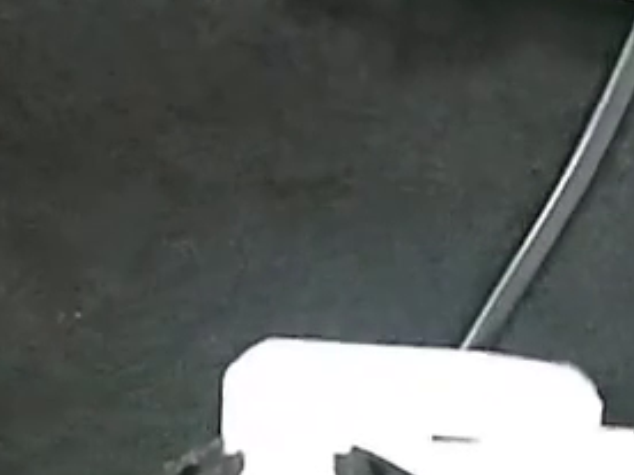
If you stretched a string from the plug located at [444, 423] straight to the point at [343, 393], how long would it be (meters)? Approximately 0.014 meters.
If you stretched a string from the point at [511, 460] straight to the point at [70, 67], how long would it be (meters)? Approximately 0.079 meters.
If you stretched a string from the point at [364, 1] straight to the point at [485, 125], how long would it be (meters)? Approximately 0.024 meters.
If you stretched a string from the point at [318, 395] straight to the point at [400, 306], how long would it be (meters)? Approximately 0.022 meters.
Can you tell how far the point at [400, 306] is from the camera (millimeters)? Approximately 150 millimeters.
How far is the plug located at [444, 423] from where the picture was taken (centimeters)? Approximately 13.4 centimeters.
